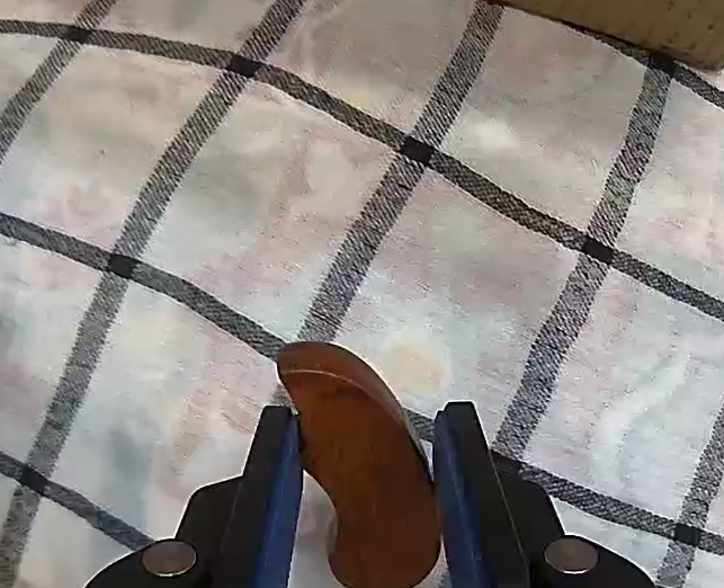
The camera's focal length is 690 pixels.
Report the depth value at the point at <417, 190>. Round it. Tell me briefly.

The depth of the point at <417, 190> is 7 inches.

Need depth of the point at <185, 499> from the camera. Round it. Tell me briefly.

The depth of the point at <185, 499> is 6 inches.

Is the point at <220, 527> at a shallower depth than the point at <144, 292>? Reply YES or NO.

YES

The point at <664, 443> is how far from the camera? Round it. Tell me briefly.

The point at <664, 443> is at a depth of 6 inches.

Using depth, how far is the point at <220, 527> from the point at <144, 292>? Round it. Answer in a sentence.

distance from the point at <220, 527> to the point at <144, 292> is roughly 3 inches

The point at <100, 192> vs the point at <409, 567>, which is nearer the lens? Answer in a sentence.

For the point at <100, 192> versus the point at <409, 567>, closer to the camera is the point at <409, 567>.

